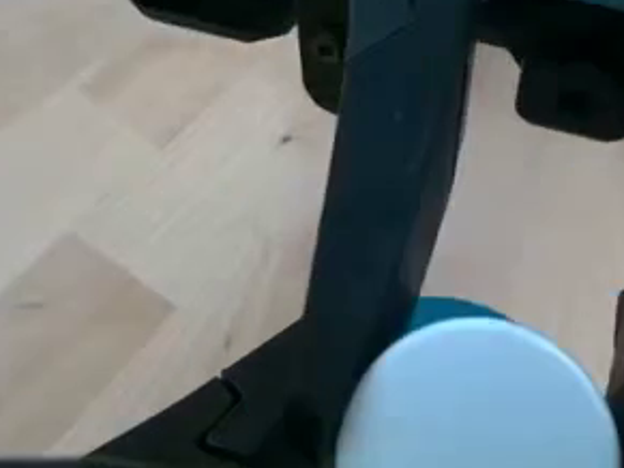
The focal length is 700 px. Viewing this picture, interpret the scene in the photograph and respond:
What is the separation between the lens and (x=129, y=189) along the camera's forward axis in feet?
0.93

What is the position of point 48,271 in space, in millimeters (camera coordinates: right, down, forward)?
(-90, 12, 260)

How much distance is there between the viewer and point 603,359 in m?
0.31

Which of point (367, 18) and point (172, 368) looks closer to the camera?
point (367, 18)

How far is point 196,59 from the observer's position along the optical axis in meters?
0.33

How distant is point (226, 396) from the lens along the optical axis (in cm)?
7.4

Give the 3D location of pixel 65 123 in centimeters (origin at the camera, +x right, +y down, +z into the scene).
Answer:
(-9.5, -4.4, 29.0)

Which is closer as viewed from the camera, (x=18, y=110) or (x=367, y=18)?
(x=367, y=18)

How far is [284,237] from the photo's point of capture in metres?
0.29

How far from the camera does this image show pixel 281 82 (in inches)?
13.16

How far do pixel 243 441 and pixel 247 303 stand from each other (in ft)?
0.70

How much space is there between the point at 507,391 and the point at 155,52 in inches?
11.63

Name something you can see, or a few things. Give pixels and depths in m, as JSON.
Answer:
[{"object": "white cap", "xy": [481, 441], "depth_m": 0.052}]

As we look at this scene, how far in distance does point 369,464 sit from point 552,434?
14mm

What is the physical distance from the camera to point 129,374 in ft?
0.82

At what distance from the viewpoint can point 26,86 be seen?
29.2 cm

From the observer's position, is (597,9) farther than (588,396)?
Yes

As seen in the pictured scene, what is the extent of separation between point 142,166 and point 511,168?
18.3 centimetres
